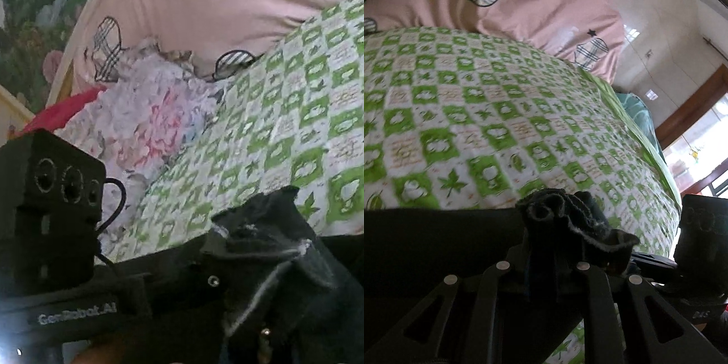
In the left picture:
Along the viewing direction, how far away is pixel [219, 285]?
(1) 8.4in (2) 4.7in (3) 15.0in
(2)

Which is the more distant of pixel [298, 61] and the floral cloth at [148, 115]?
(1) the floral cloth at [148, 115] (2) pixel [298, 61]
(1)

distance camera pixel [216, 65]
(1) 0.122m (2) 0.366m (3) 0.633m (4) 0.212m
(3)

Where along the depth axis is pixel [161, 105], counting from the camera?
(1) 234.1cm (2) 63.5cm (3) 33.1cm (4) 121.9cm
(2)

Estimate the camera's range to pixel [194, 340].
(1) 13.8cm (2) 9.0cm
(2)

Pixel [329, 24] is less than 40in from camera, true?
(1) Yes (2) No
(1)

